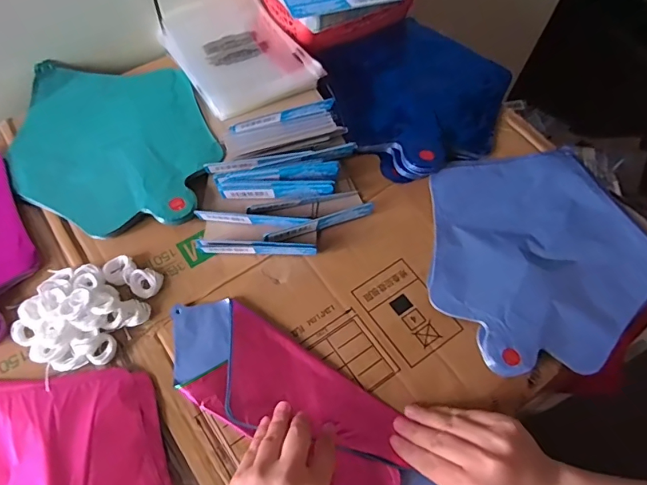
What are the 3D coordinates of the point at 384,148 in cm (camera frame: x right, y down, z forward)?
(6.8, -10.5, 53.0)

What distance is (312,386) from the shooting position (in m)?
0.40

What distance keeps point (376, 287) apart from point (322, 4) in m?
0.29

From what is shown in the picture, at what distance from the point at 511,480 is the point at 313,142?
362 millimetres

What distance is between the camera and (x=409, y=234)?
1.588 feet

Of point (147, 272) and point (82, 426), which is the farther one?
point (147, 272)

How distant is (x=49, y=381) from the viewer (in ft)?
1.22

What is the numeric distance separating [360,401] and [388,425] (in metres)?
0.03

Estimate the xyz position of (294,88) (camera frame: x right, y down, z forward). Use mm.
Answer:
(-34, -177, 543)

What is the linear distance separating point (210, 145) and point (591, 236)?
414 mm

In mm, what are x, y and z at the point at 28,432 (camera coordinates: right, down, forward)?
(-236, 153, 347)

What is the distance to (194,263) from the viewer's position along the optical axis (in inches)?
17.69

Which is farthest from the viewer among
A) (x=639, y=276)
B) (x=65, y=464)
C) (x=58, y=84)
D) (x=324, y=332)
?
(x=58, y=84)

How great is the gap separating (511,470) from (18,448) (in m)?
0.37

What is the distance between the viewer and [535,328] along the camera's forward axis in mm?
428

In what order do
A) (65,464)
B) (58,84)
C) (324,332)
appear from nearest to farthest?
(65,464) < (324,332) < (58,84)

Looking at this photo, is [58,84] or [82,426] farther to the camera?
[58,84]

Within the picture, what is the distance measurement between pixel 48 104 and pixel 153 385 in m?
0.36

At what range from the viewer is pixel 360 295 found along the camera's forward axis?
1.462 feet

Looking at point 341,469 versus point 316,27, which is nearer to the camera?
point 341,469

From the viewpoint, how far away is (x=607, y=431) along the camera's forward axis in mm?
779

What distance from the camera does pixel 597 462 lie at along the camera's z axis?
0.79 meters

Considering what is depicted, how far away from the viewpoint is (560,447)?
2.676 ft
